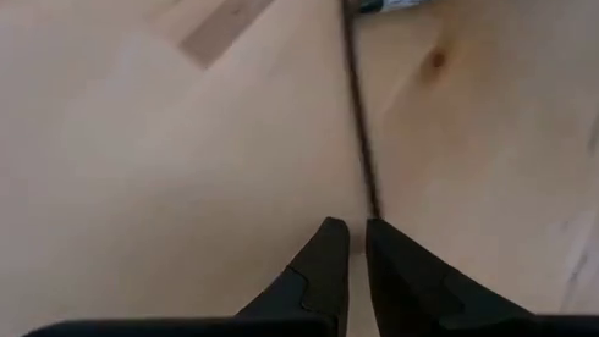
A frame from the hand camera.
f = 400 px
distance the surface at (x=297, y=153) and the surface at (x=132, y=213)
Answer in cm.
4.1 cm

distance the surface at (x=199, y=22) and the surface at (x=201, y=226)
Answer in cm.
5.1 cm

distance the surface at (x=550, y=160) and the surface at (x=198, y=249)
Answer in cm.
12.0 cm

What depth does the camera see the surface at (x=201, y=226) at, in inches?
3.7 in

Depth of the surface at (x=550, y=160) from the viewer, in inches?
5.2 in

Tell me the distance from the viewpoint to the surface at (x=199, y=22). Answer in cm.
10.1 cm

